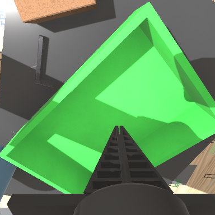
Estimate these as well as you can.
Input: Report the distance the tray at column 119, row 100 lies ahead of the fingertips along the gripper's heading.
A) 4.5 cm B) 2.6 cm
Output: A)
